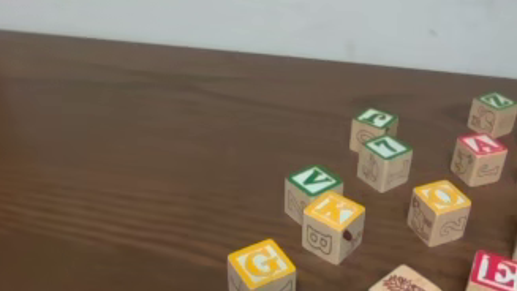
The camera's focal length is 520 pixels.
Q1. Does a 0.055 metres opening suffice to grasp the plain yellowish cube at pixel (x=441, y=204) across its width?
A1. yes

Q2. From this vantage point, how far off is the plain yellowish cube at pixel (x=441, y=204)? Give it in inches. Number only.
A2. 13.3

